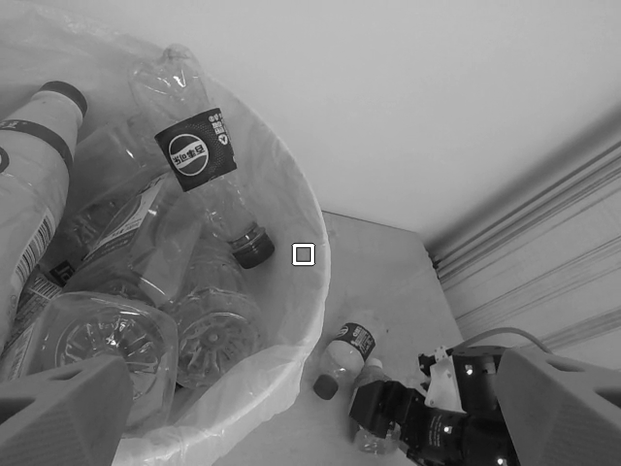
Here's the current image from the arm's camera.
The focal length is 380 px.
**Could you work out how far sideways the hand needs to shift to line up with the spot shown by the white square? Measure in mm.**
Approximately 4 mm to the left.

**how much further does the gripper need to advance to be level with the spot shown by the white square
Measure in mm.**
About 151 mm, forward only.

